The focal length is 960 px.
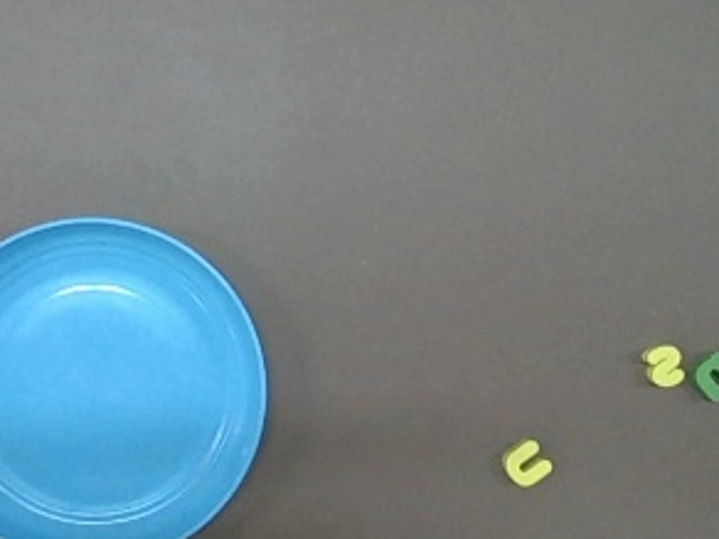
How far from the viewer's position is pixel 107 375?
53.9cm

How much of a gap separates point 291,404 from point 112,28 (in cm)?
24.5

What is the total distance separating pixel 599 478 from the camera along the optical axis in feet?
1.988

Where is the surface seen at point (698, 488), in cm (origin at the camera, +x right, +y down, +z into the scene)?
(20.0, 13.2, 61.8)

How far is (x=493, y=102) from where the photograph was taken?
1.910 ft

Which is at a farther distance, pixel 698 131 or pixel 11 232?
pixel 698 131

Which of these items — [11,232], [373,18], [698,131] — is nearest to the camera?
[11,232]

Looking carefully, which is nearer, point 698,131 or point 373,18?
point 373,18

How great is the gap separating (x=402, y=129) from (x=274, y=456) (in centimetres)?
20.7

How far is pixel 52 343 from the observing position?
0.533 m

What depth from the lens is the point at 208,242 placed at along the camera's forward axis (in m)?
0.553

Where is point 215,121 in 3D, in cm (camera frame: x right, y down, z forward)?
(-8.5, -8.6, 55.1)

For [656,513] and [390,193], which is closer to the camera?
[390,193]

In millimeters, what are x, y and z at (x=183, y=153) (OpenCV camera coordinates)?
(-103, -68, 548)

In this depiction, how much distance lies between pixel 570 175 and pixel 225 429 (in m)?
0.253

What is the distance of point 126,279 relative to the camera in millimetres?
539

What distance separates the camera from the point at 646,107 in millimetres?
601

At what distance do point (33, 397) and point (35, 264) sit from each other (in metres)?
0.077

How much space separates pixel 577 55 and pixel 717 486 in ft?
0.898

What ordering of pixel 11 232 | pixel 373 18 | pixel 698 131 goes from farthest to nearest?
pixel 698 131
pixel 373 18
pixel 11 232

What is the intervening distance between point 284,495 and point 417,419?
0.298 feet

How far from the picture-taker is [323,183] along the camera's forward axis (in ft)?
1.853

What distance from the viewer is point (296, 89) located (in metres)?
0.559
